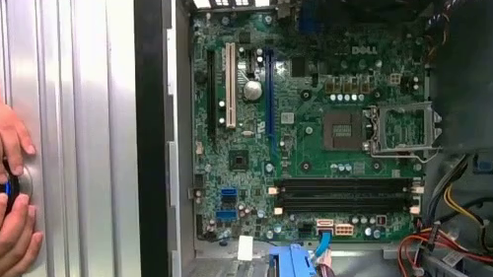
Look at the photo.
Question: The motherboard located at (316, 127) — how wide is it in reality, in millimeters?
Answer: About 249 millimeters

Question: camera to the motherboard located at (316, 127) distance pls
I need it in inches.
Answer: About 16.4 inches

